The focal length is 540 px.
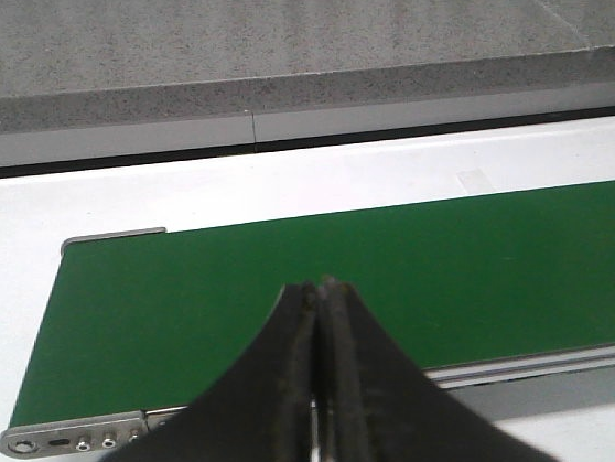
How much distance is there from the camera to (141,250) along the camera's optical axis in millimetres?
416

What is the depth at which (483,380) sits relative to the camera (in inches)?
13.38

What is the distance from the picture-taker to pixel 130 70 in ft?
1.888

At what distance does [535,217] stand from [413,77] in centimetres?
22.6

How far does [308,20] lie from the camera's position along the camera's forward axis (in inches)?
26.30

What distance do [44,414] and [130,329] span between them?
2.66 inches

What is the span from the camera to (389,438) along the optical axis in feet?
0.203

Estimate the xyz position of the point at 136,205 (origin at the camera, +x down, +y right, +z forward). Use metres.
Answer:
(-0.026, -0.177, 0.561)

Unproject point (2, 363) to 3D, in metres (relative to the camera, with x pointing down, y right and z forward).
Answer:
(0.100, -0.233, 0.429)

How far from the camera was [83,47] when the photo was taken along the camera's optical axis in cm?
62.0

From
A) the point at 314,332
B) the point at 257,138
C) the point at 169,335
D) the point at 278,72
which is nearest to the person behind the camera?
the point at 314,332

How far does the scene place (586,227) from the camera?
0.412 m

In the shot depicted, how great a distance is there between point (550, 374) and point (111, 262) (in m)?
0.310

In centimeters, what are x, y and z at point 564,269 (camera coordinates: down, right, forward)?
(2.7, 18.1, 38.2)

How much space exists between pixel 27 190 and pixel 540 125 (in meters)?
0.592

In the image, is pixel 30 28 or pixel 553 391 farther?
pixel 30 28

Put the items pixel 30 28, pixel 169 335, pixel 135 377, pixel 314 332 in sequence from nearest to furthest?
pixel 314 332
pixel 135 377
pixel 169 335
pixel 30 28

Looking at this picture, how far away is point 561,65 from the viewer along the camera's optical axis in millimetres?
584

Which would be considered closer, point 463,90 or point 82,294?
point 82,294

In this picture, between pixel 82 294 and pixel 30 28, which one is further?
pixel 30 28

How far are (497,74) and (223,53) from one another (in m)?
0.305

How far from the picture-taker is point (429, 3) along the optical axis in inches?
27.54

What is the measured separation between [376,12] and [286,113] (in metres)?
0.206
